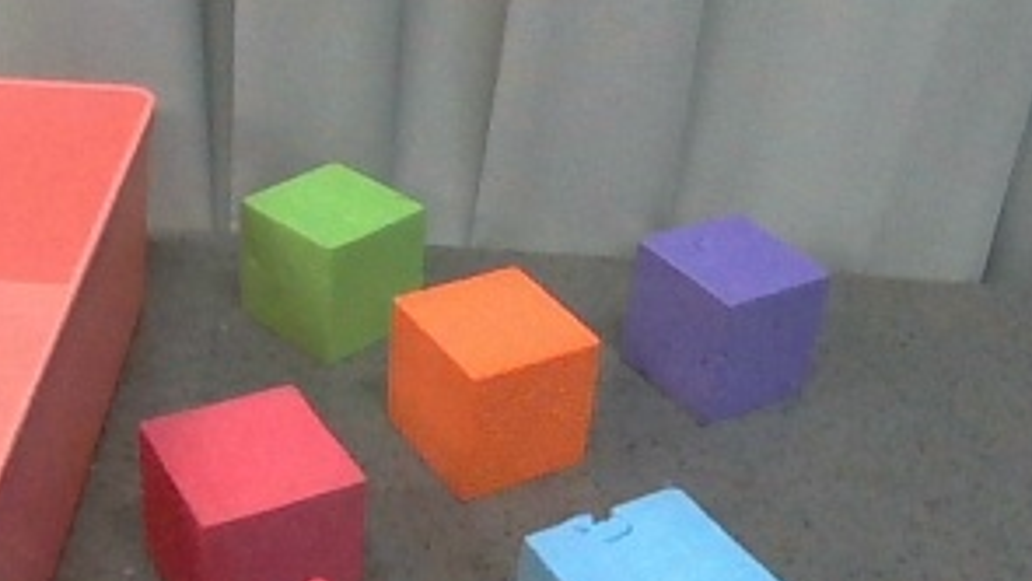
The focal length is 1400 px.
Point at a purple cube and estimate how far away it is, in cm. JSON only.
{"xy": [729, 302], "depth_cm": 57.3}
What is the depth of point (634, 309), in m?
0.630
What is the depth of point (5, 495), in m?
0.402
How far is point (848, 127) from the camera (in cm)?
67.8
